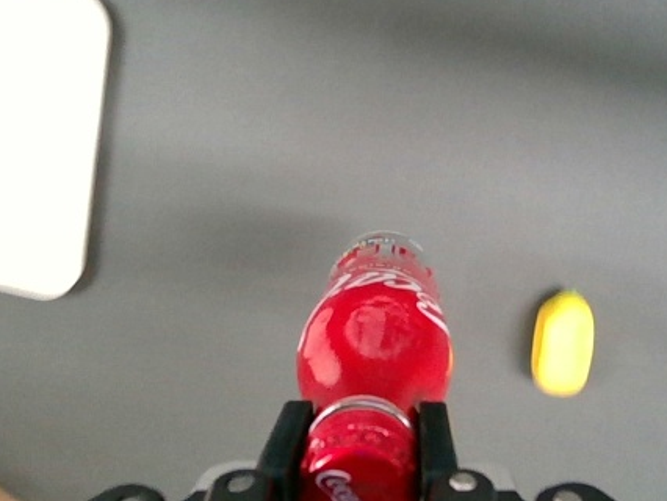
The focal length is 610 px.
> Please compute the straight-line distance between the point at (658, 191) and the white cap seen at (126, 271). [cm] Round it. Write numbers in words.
Not in view.
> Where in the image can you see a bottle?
(374, 331)
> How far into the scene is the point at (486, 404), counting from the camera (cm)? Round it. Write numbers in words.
Fifty-four centimetres.
